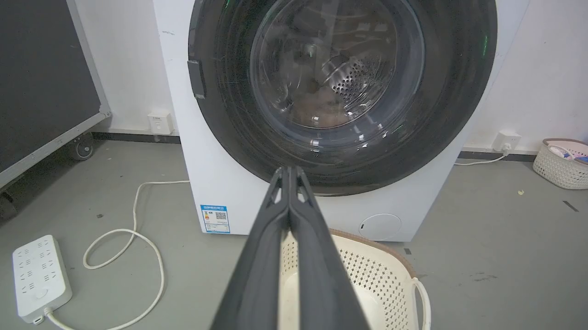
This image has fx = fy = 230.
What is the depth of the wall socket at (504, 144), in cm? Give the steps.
Real size ≈ 10.7 cm
Opposite edges: (501, 152), (511, 131)
Apparent size = sqrt((511 - 501)^2 + (152 - 131)^2) = 23 px
Depth = focal length * real size / apparent size = 230 * 10.7 / 23 = 107.0 cm
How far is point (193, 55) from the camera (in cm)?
36.1
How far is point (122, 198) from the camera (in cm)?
79.1
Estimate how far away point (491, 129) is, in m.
1.052
